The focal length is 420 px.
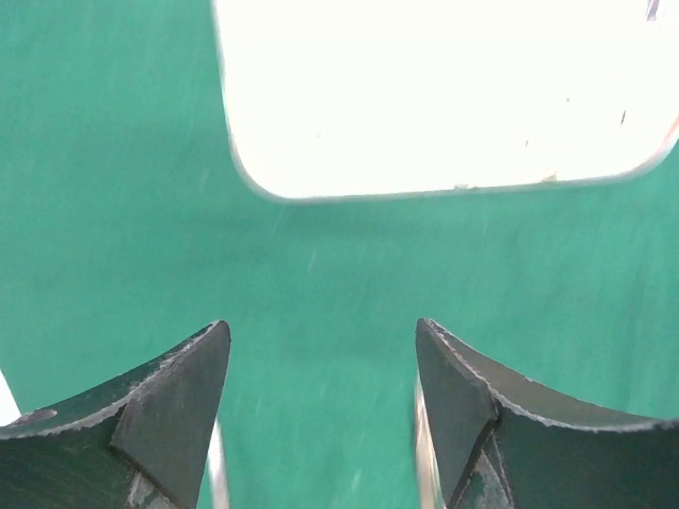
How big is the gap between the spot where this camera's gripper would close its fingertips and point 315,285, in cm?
11.0

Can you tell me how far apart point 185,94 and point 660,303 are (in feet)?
1.04

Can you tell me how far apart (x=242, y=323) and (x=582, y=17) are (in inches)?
10.26

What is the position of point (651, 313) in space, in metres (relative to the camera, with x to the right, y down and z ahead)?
(0.198, 0.036, 0.264)

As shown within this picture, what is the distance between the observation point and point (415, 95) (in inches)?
8.95

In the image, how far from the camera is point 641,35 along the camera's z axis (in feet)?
0.72

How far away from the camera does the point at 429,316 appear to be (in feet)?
0.86

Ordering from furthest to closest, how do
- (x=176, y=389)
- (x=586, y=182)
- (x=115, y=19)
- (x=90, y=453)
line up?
1. (x=586, y=182)
2. (x=115, y=19)
3. (x=176, y=389)
4. (x=90, y=453)

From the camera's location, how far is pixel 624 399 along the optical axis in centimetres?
28.2

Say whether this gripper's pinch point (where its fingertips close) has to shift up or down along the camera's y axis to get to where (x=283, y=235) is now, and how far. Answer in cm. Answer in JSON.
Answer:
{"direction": "up", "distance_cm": 3.8}

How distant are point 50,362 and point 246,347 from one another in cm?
13.3

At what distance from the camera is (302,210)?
0.24 m

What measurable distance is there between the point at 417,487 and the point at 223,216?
0.777ft

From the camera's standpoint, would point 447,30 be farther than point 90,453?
Yes

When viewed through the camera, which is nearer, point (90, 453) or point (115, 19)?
point (90, 453)

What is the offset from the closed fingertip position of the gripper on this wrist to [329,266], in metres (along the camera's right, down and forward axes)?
(-0.002, -0.019, 0.106)

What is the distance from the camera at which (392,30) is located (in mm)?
219

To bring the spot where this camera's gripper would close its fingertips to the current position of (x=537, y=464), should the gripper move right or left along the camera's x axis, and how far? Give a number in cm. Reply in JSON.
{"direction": "right", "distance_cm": 3.6}

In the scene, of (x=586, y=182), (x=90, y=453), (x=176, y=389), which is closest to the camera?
(x=90, y=453)

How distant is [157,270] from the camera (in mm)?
256

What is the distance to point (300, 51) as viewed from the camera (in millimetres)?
221

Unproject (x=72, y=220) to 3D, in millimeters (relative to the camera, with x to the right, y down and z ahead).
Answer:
(-165, -23, 247)

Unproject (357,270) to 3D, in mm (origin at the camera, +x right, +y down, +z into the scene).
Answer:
(6, 8, 255)

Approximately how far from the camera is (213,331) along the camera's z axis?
0.13 metres

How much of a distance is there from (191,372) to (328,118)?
0.17 m

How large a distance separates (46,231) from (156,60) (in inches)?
4.88

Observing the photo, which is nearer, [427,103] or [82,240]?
[427,103]
